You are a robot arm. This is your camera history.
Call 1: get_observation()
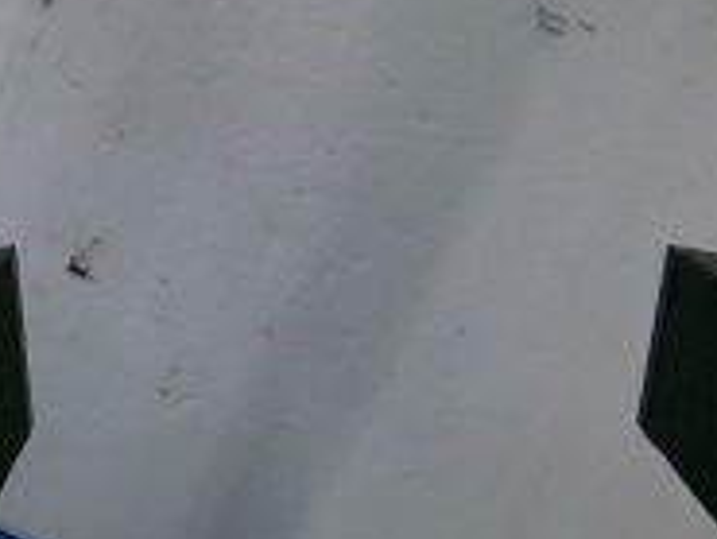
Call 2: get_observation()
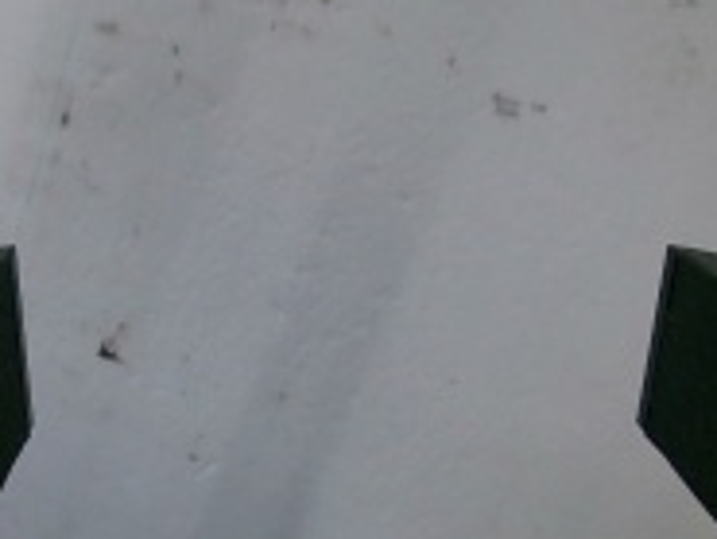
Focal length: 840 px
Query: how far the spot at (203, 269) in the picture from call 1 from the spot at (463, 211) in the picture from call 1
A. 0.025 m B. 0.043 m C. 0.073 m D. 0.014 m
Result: C
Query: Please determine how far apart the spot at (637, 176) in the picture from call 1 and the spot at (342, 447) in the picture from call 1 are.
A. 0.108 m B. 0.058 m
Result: A
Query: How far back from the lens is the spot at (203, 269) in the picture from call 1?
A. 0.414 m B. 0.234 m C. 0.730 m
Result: B
